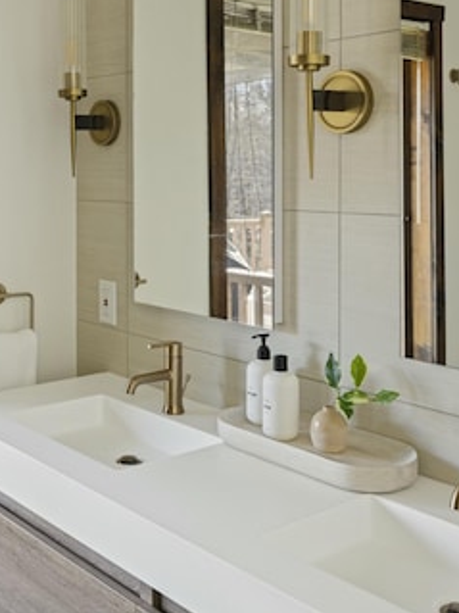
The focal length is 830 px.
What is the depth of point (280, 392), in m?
1.526
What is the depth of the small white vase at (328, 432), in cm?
144.2
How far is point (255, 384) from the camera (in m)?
1.612
